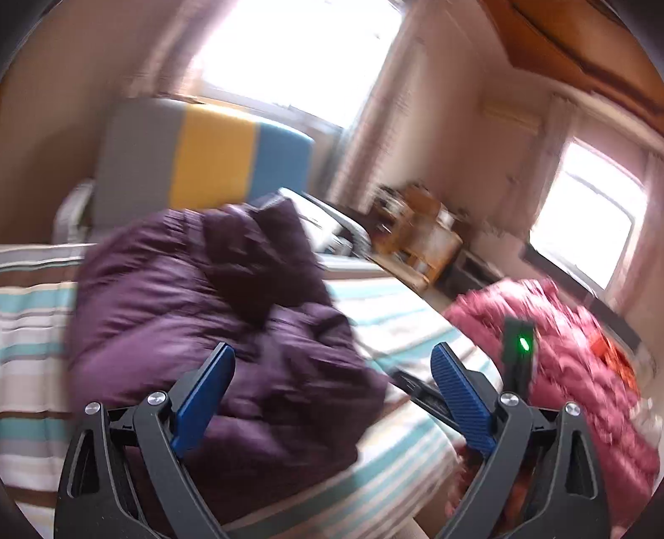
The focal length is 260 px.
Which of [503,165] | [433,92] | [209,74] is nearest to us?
[209,74]

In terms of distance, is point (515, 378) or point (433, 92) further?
point (433, 92)

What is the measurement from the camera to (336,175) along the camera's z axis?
1.603 metres

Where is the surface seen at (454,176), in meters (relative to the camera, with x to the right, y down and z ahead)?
(1.375, -1.055, 2.549)

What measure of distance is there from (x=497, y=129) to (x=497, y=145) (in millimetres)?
207

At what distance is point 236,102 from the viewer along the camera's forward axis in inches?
45.75

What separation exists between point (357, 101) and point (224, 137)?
0.982 m

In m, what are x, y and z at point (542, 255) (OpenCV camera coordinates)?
(1.988, -0.149, 1.836)

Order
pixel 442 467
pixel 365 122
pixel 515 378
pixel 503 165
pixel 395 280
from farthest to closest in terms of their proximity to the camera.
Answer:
pixel 503 165 → pixel 365 122 → pixel 395 280 → pixel 442 467 → pixel 515 378

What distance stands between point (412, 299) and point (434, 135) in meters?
2.153

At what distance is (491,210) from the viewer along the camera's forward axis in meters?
2.290

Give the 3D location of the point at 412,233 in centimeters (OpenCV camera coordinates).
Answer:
(51.9, -23.4, 160.3)

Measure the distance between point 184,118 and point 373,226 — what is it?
1445 mm

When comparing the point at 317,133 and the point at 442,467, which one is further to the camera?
the point at 317,133

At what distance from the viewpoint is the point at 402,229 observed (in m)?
1.563

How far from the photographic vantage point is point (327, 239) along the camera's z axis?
1.052 metres

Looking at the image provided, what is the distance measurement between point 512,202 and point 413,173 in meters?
1.099

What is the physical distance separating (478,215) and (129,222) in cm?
289.8

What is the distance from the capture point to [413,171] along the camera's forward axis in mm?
2194

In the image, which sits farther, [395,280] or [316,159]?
[316,159]

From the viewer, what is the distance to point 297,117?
142.9cm

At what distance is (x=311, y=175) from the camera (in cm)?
165.1

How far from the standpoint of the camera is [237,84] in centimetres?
111.5
